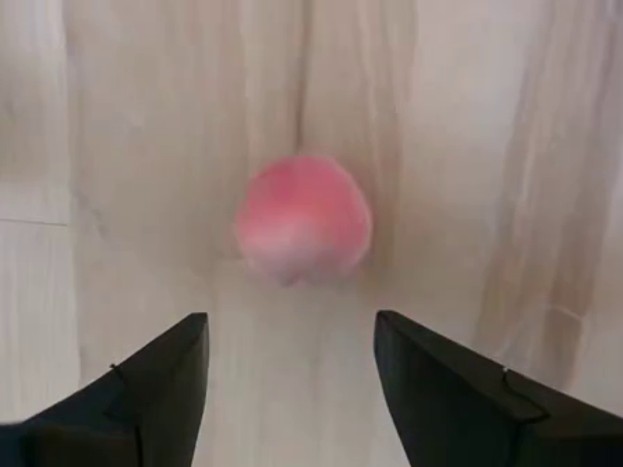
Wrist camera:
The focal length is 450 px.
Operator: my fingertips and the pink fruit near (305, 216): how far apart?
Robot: 0.028 m
